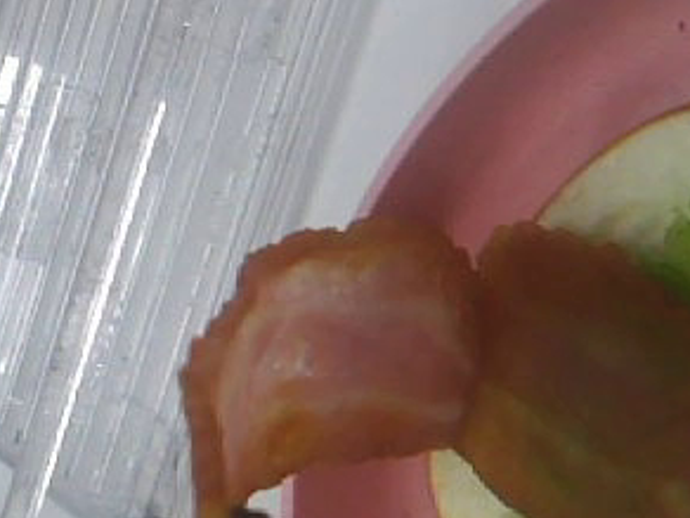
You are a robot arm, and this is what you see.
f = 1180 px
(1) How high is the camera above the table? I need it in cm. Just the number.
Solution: 20.8
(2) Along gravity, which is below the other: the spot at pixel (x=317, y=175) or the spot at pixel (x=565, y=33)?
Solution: spot at pixel (x=317, y=175)
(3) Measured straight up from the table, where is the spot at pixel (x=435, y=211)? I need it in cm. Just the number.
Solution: 2.1
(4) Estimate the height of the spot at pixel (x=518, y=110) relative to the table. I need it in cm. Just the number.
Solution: 2.0
